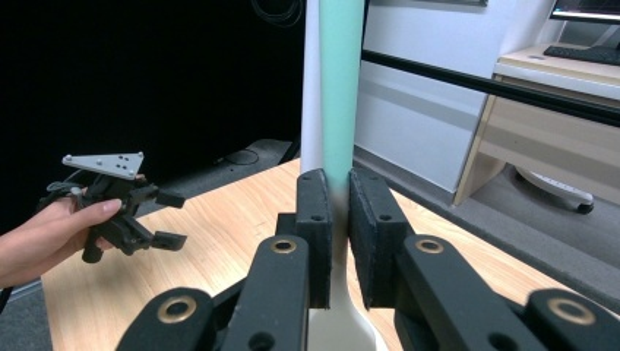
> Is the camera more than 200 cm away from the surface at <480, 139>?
nope
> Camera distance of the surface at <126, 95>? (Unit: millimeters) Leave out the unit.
1381
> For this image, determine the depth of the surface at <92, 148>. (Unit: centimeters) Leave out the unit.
138.5
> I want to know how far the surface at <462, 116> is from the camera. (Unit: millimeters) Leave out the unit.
1427
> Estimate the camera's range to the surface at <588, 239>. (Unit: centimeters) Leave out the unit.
143.8
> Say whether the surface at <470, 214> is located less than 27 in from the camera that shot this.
nope
